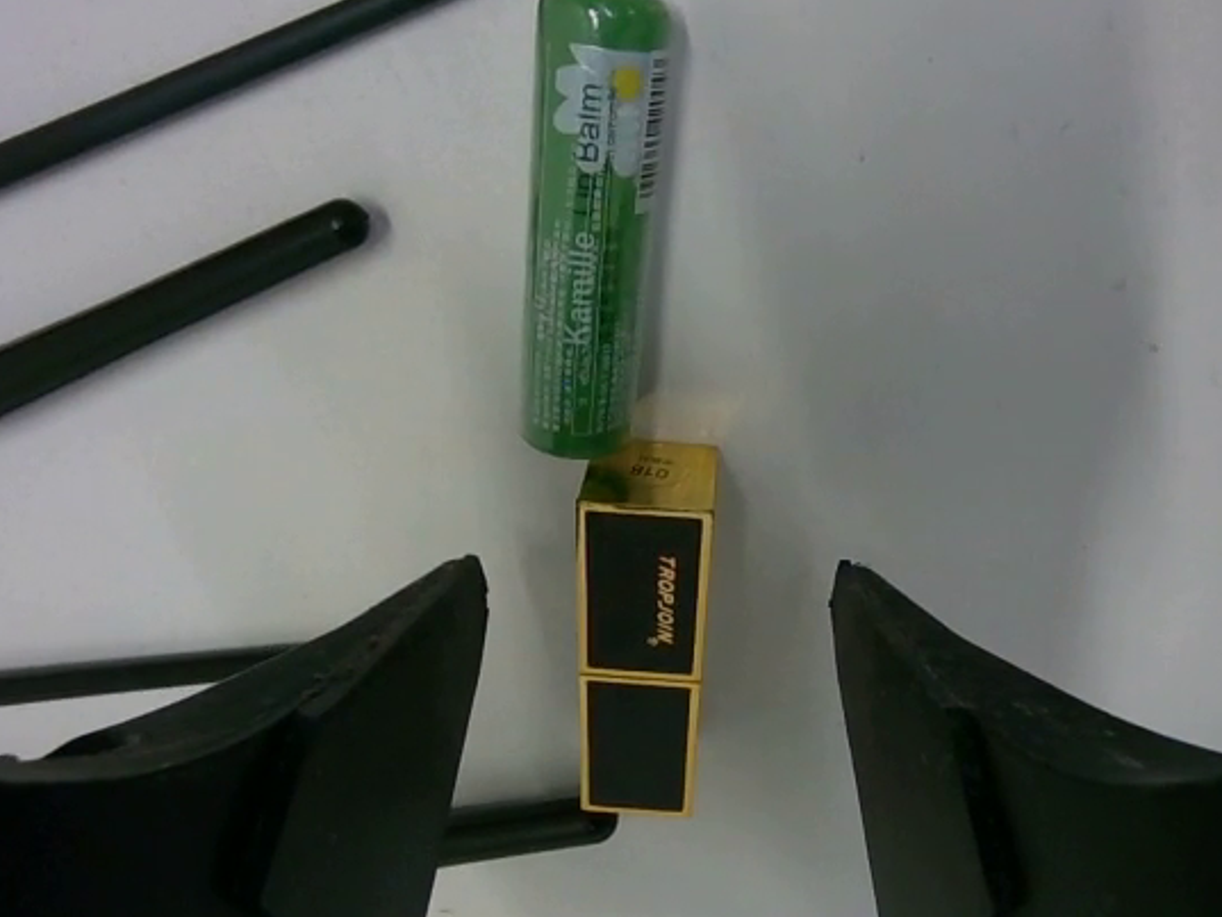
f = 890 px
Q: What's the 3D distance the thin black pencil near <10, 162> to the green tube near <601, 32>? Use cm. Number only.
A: 10.1
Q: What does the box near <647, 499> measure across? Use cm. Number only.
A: 2.2
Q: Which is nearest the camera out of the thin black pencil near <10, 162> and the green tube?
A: green tube
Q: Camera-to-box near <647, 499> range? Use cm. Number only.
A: 14.6
